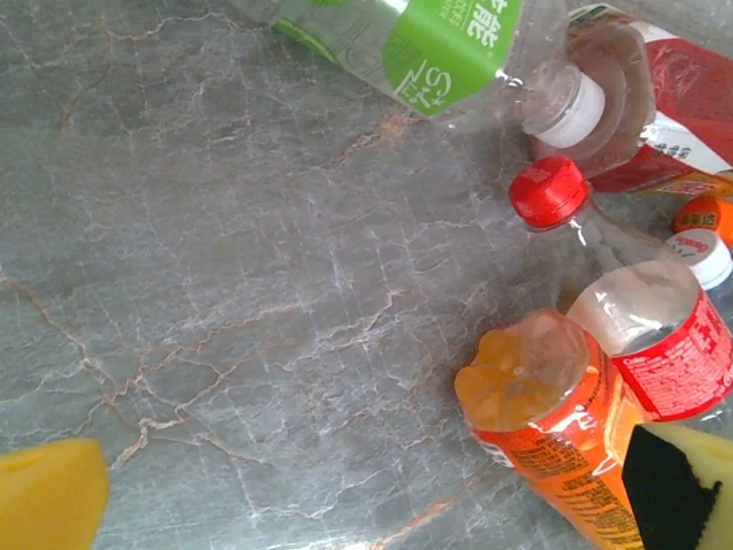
Taking horizontal pixel position as a number rising toward the right, does the red-capped bottle at (552, 190) score higher than the green-labelled bottle at (431, 22)? -> yes
If this photo were rotated 180 degrees, would the orange-labelled bottle at (546, 410) end up to the left or right of the green-labelled bottle at (431, 22)? -> left
In OpenGL-style texture coordinates with v = 0 at the bottom of the image, which has the smaller v, the green-labelled bottle at (431, 22) or the orange-labelled bottle at (546, 410)? -> the orange-labelled bottle
Scanning this photo from bottom to top, which of the red-capped bottle at (552, 190) or the orange-labelled bottle at (546, 410) do you reach last? -> the red-capped bottle
